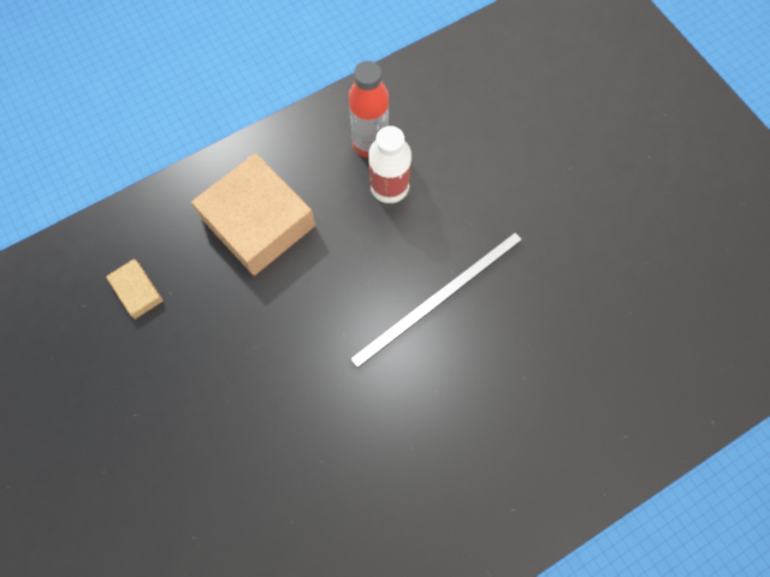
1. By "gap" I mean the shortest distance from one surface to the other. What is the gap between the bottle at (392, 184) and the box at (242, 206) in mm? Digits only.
83
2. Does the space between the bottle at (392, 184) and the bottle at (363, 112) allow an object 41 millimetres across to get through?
no
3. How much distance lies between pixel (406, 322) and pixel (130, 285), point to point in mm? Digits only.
327
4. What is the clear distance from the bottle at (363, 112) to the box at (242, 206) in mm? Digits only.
107
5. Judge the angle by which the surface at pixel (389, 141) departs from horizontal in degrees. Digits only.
0
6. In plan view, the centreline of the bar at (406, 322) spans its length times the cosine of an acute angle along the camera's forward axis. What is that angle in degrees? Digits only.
52
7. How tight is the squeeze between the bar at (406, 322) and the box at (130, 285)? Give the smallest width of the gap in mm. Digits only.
237
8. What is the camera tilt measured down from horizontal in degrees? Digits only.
71
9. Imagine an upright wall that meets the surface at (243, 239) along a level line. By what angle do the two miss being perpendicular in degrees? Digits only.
0
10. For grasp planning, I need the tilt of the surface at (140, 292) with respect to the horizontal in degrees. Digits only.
0
